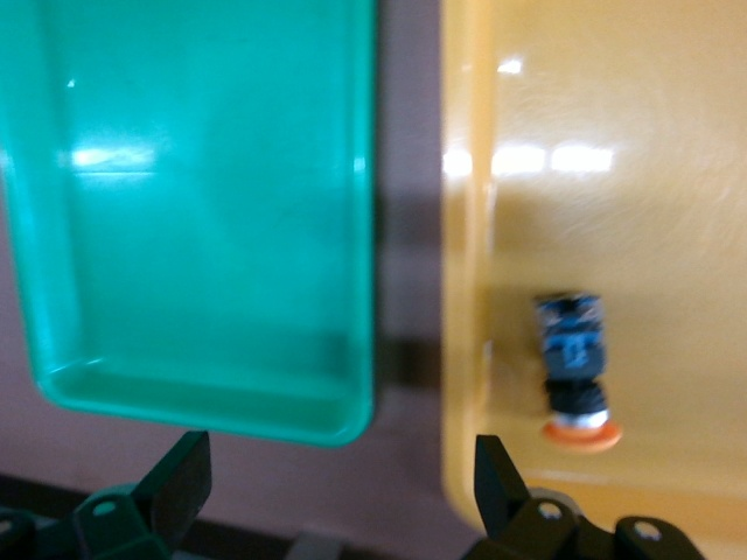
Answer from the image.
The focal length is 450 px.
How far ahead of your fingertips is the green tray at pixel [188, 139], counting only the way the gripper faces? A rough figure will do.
Around 0.14 meters.
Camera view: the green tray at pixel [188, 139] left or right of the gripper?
Left.
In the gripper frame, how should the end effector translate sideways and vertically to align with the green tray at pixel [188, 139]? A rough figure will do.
0.11 meters to the left, 0.14 meters up.
